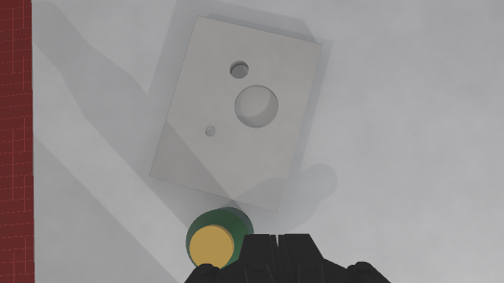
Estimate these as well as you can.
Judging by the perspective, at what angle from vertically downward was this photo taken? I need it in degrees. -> roughly 8°
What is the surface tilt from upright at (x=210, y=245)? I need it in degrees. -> roughly 90°
